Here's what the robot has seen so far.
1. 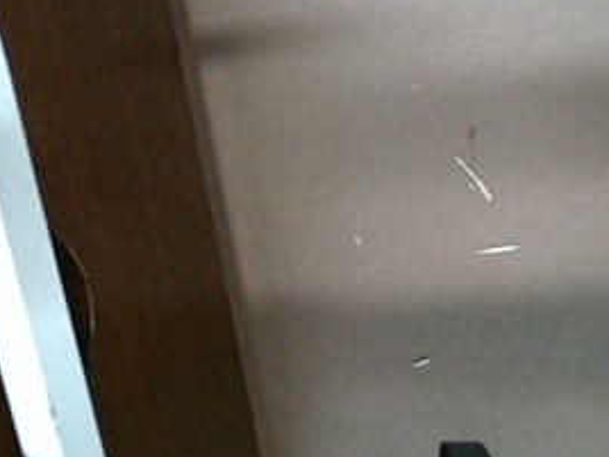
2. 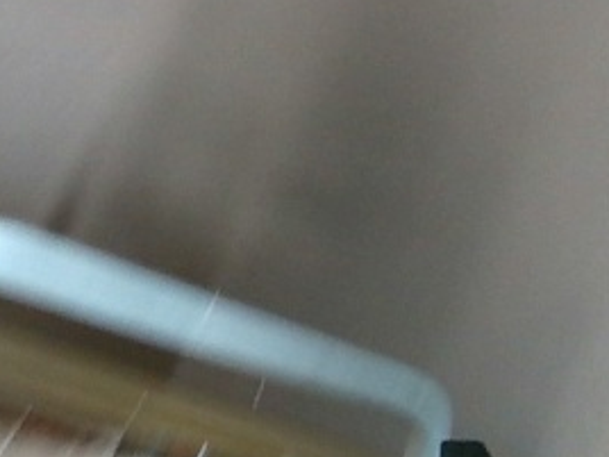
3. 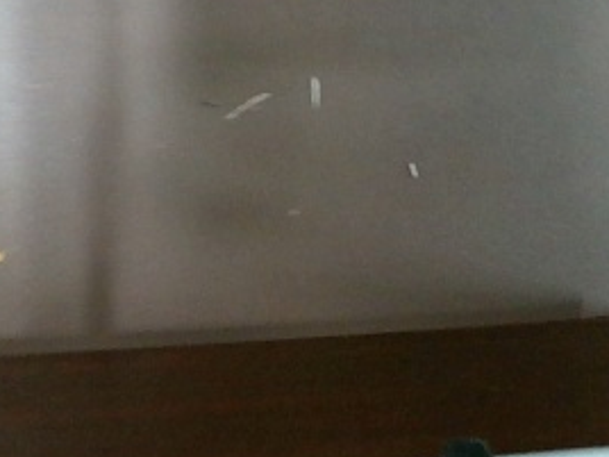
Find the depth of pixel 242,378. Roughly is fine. around 30 cm
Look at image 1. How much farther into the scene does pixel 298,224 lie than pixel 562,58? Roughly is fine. around 4 cm
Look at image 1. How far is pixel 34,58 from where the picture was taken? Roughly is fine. around 19 cm
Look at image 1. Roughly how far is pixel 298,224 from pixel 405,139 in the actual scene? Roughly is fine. around 5 cm
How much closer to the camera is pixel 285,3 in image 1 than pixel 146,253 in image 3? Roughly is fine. 4 cm
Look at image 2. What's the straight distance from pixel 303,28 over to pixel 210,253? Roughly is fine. around 11 cm
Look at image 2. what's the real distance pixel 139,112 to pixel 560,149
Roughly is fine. around 21 cm
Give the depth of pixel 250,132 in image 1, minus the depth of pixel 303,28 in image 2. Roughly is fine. -12 cm
